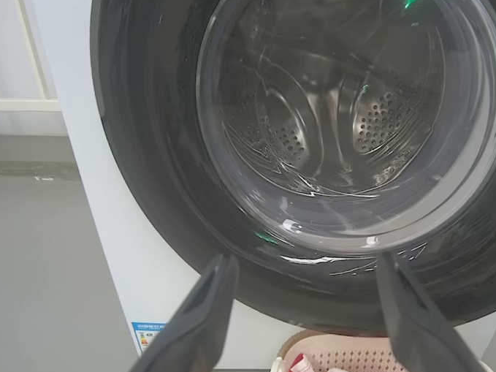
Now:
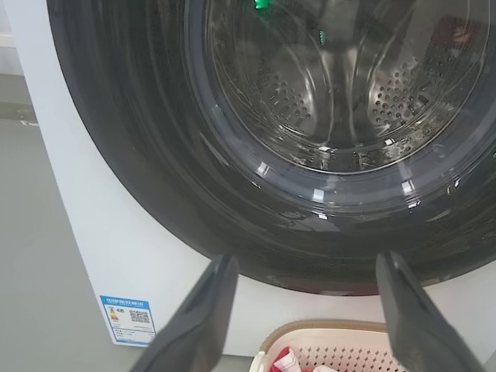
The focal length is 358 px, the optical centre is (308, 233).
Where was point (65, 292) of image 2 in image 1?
[92, 328]
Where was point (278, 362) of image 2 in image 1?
[294, 368]
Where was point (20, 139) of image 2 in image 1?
[38, 193]
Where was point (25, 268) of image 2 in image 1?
[54, 309]
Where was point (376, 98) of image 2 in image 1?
[359, 129]
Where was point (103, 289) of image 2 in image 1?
[134, 317]
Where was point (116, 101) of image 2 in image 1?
[147, 153]
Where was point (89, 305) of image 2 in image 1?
[116, 337]
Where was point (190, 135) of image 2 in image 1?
[206, 175]
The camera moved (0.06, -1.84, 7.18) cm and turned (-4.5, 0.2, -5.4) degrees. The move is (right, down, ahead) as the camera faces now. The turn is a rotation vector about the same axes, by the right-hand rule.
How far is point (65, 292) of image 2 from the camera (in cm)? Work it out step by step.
Same point in image 1: (92, 328)
Lens distortion: too large to triangulate
Depth ≈ 68.8 cm
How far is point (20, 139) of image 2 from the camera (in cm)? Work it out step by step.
Same point in image 1: (38, 193)
Lens distortion: too large to triangulate
Depth ≈ 114.7 cm
